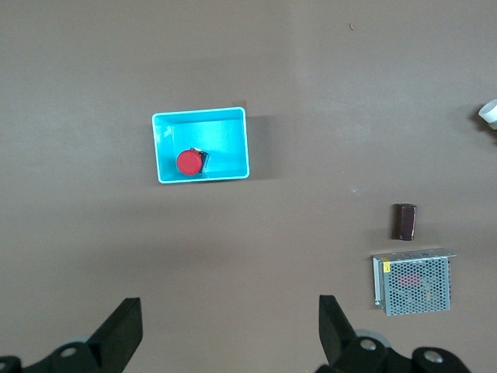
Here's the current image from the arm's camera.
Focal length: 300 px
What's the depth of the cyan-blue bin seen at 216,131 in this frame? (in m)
around 0.536 meters

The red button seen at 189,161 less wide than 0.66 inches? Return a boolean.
false

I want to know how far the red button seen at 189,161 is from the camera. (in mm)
around 467 millimeters

